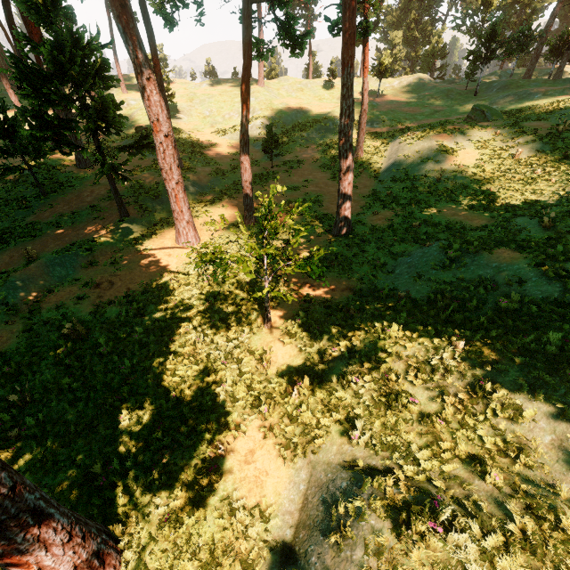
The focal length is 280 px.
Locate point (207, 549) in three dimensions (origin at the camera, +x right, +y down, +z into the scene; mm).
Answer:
(-1641, 5643, 6070)

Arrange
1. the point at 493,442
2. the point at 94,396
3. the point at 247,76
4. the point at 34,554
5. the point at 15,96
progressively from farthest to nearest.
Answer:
the point at 15,96, the point at 247,76, the point at 94,396, the point at 493,442, the point at 34,554

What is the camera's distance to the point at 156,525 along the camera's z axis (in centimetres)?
645

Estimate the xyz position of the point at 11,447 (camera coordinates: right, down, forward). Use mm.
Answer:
(-7635, 4531, 7945)

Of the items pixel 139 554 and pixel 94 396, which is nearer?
pixel 139 554

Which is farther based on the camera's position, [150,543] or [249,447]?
[249,447]

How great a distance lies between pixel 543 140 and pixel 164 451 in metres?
26.9

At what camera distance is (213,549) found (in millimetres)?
6141

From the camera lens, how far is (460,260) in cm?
1110

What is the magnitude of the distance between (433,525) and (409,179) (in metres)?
20.2

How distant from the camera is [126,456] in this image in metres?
7.55

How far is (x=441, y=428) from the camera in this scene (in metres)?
6.63

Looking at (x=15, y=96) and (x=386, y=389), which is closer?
(x=386, y=389)

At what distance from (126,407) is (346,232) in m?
12.9

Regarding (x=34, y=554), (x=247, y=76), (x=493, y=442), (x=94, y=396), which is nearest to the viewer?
(x=34, y=554)

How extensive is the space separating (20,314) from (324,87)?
49110 mm

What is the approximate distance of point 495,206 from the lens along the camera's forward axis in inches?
615

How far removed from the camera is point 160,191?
20469 mm

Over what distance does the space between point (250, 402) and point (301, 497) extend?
2.86 metres

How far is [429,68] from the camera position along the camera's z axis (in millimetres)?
53438

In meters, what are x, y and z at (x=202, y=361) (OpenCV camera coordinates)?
(-2.89, 2.67, 9.99)

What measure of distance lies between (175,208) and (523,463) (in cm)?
1601

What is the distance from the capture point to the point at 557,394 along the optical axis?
19.9 feet
